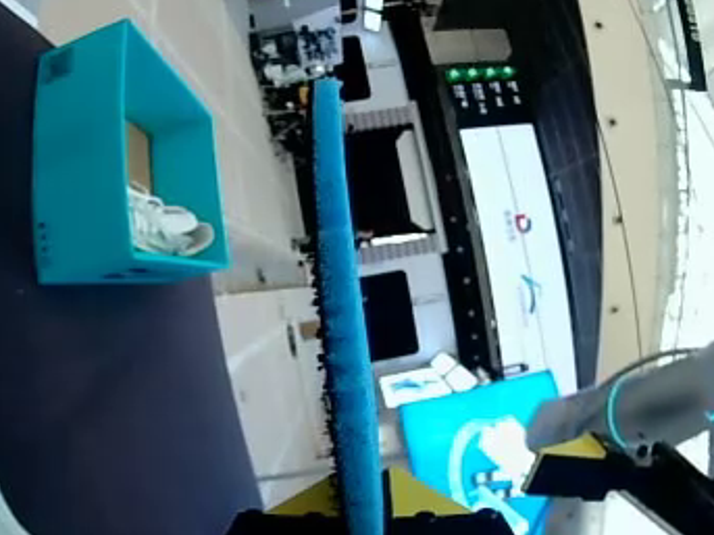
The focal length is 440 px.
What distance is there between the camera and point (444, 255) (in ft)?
25.260

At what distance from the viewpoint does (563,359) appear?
22.397 ft

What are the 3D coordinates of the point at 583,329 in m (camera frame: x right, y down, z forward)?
(3.761, 0.991, 6.576)

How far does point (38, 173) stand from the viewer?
1.336ft

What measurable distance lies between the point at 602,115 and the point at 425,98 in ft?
11.033

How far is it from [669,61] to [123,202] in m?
6.489

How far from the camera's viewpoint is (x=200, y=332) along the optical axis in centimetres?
91.8

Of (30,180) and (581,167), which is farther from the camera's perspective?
(581,167)

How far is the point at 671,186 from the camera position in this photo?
4735 millimetres

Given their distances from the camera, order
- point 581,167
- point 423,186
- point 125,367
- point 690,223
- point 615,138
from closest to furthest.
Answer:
1. point 125,367
2. point 690,223
3. point 615,138
4. point 581,167
5. point 423,186

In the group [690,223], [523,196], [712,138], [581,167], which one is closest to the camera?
[712,138]

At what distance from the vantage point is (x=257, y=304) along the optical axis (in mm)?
4797

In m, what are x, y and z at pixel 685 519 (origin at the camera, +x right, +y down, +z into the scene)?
(0.152, 0.114, 0.136)

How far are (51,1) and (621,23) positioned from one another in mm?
6418

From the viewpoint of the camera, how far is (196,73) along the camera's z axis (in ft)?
12.414

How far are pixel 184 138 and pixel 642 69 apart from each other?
6.430 metres

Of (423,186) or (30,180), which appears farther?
(423,186)

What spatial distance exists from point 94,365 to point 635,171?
6529 millimetres

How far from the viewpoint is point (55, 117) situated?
40.9 centimetres

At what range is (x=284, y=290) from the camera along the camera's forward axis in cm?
636.3

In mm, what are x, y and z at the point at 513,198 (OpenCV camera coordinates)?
(2660, -1208, 7176)

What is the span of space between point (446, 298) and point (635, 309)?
333.0 centimetres

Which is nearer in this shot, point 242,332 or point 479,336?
point 242,332
